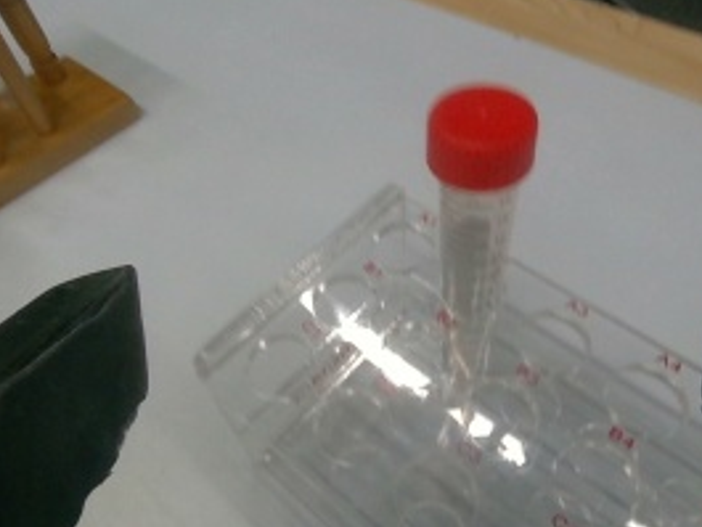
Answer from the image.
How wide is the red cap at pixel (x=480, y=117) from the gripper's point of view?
0.8 in
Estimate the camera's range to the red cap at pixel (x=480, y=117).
4.2 in
